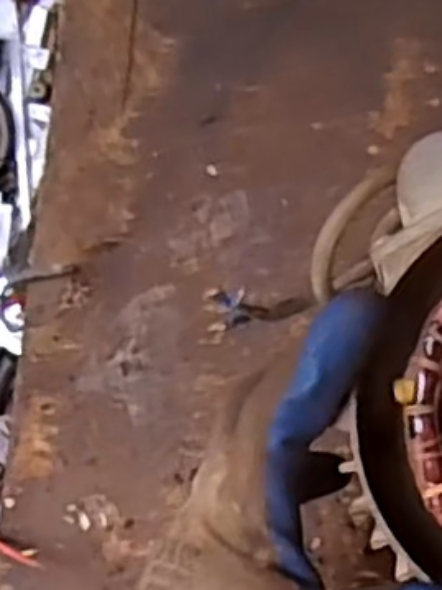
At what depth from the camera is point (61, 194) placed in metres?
0.515

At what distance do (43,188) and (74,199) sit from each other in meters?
0.020

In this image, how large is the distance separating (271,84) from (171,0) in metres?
0.069

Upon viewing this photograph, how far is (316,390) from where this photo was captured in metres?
0.304

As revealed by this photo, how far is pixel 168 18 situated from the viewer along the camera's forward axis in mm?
518

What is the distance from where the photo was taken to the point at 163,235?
50.6cm

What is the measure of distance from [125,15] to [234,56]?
0.061m

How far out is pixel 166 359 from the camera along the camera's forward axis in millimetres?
500

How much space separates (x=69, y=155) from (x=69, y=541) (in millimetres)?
202

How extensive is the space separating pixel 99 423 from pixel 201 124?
0.164 meters

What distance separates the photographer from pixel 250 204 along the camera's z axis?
503 mm

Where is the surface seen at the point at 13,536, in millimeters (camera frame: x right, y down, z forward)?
(-109, 127, 500)

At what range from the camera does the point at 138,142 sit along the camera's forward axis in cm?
51.4

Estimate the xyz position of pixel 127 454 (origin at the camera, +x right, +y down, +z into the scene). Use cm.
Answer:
(-4.9, 8.3, 49.9)

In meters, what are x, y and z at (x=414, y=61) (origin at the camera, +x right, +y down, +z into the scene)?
(0.097, -0.116, 0.497)

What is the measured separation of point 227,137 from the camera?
50.9 centimetres

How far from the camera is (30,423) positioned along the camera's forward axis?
1.665 ft

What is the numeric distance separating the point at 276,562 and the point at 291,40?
0.295 metres
